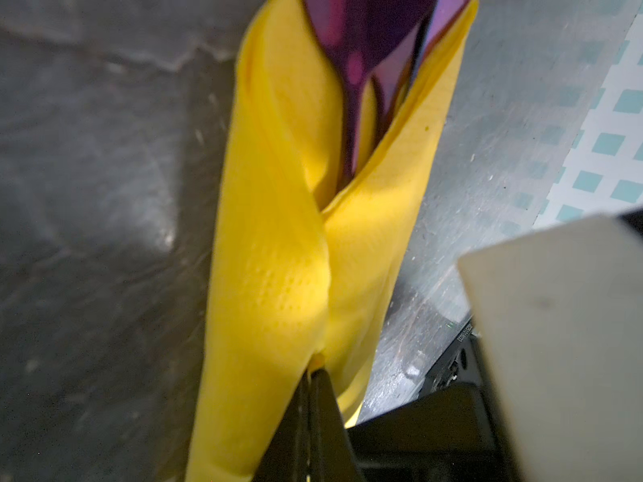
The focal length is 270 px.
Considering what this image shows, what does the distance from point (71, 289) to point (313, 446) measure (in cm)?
6.0

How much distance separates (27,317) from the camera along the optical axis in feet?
0.125

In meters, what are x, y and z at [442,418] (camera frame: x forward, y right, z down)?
(0.091, 0.039, 0.054)

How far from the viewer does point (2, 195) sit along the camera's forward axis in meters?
0.032

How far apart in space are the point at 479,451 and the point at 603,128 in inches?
24.02

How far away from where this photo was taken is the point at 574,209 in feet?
1.680

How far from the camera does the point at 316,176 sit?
0.212 ft

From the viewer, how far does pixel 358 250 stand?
0.079 meters

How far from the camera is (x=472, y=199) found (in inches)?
6.90

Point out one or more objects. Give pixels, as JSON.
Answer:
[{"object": "yellow paper napkin", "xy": [271, 250]}, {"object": "utensils", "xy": [359, 50]}]

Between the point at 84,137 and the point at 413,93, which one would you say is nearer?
the point at 84,137

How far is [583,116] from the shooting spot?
408mm

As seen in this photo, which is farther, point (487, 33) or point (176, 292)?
point (487, 33)

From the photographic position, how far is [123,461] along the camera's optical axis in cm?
6.2

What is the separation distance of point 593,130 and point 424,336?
504mm

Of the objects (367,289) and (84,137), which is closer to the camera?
(84,137)

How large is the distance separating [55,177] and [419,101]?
0.079 meters

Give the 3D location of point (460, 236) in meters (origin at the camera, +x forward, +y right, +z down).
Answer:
(0.191, 0.095, -0.003)
